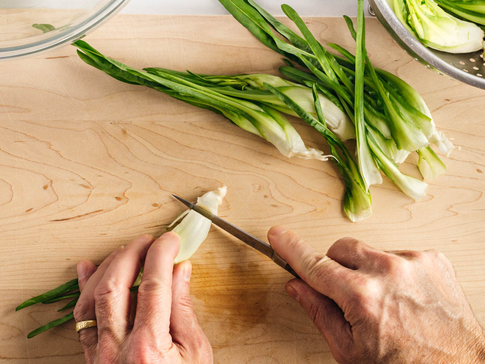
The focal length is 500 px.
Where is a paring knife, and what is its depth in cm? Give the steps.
Pixel: (240, 235)
Edges: (172, 194), (298, 277)
Size in the image = √((298 - 172)² + (277 - 194)²) = 151 px
Physical size ≈ 11.4 cm
Depth = focal length · physical size / size in the image = 500 · 11.4 / 151 = 37.7 cm
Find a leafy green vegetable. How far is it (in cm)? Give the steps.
Pixel: (341, 159)
Edges: (266, 83), (369, 215)
Size in the image = √((369 - 266)² + (215 - 83)²) = 167 px
Physical size ≈ 13.0 cm
Depth = focal length · physical size / size in the image = 500 · 13.0 / 167 = 38.9 cm
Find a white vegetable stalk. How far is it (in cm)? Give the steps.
Pixel: (196, 223)
Edges: (174, 263), (223, 186)
Size in the image = √((223 - 174)² + (263 - 186)²) = 91 px
Physical size ≈ 7.1 cm
Depth = focal length · physical size / size in the image = 500 · 7.1 / 91 = 39.0 cm
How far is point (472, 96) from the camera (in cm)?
41.0
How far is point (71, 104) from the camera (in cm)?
39.5
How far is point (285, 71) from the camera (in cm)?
39.5
